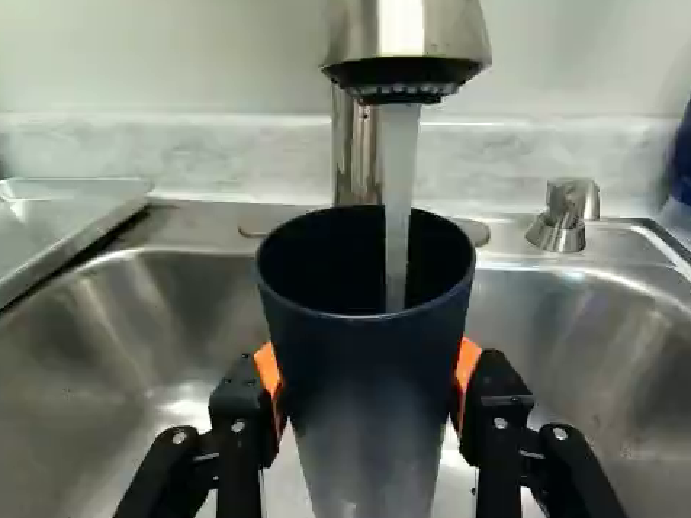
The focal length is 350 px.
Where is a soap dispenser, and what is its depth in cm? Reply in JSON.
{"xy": [565, 215], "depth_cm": 32.0}
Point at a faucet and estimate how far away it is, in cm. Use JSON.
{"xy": [407, 0], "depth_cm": 8.8}
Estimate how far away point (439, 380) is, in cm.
10.3
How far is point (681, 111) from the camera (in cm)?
35.0
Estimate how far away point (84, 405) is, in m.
0.33
